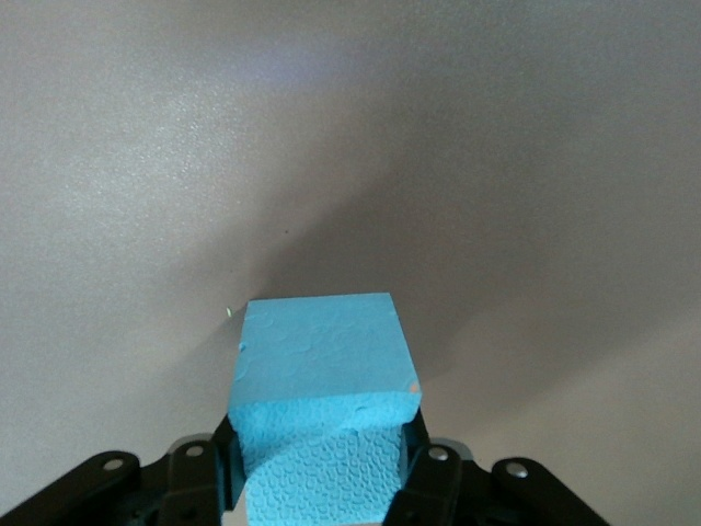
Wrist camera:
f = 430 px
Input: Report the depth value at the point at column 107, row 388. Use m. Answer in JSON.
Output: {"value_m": 0.184}
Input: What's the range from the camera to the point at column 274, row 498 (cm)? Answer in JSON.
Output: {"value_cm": 13.4}
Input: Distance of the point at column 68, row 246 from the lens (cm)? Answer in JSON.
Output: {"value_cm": 15.6}
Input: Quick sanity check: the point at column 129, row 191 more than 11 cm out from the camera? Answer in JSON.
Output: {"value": true}
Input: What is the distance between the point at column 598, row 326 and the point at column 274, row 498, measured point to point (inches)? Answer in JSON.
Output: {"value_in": 6.4}
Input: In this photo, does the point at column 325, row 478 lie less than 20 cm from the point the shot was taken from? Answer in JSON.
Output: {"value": true}
